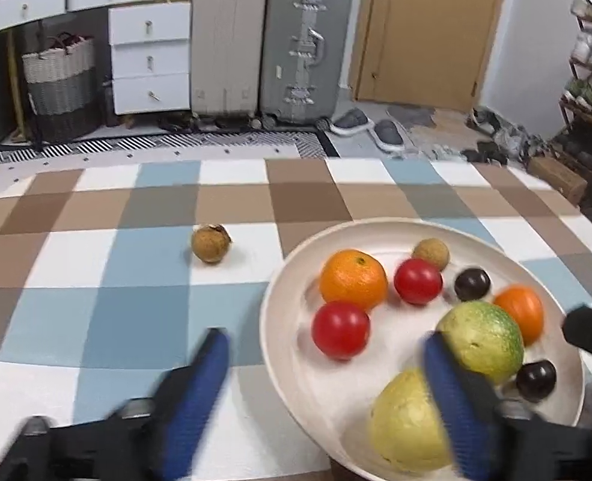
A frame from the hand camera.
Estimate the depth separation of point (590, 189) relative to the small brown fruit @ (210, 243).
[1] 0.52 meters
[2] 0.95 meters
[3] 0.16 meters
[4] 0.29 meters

2

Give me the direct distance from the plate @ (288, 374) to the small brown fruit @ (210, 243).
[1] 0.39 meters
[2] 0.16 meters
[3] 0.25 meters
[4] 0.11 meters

4

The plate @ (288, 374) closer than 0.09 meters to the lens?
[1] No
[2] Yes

1

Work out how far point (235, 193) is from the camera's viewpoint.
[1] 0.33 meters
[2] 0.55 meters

1

